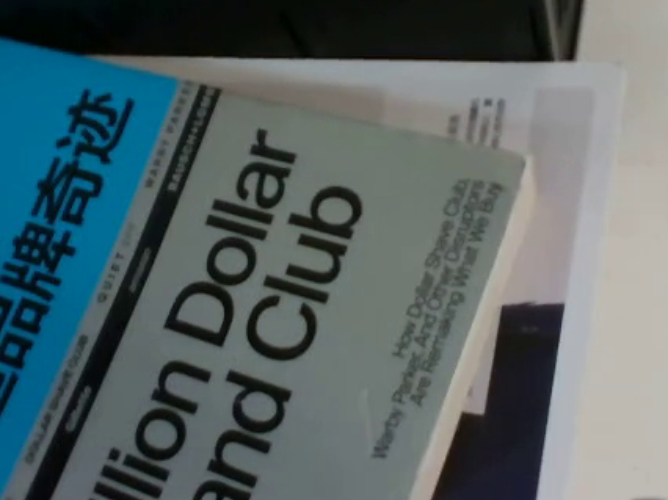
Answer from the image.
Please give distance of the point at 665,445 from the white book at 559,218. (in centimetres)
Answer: Around 8.3 cm.
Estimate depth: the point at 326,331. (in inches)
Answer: Around 11.2 in.
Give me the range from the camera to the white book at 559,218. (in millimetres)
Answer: Around 302 mm.
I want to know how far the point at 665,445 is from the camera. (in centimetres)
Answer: Around 31.1 cm.
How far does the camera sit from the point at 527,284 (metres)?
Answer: Around 0.297 m.
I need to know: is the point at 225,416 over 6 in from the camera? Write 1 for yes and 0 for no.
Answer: 1
